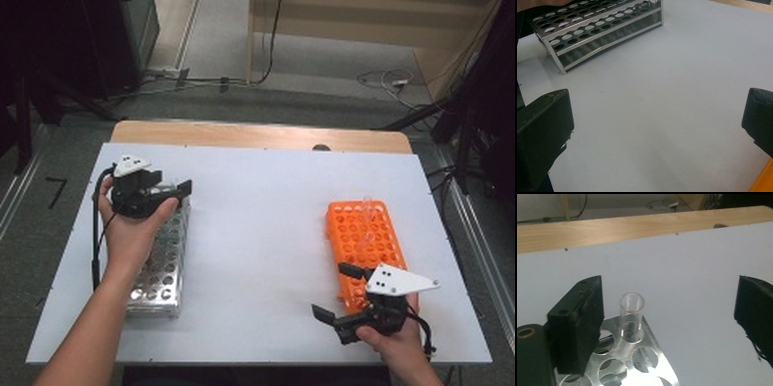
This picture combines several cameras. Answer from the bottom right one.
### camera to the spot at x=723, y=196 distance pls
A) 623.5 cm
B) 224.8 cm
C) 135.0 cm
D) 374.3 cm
C) 135.0 cm

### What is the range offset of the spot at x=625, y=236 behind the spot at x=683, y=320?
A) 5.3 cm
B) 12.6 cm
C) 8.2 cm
B) 12.6 cm

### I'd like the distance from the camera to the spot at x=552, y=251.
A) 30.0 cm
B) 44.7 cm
A) 30.0 cm

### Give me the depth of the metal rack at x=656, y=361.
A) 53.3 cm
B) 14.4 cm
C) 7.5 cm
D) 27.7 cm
B) 14.4 cm

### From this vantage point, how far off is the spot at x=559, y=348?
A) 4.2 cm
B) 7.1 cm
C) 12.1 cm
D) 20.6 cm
B) 7.1 cm

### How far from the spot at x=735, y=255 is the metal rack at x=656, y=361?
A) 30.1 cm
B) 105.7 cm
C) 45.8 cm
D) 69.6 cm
A) 30.1 cm

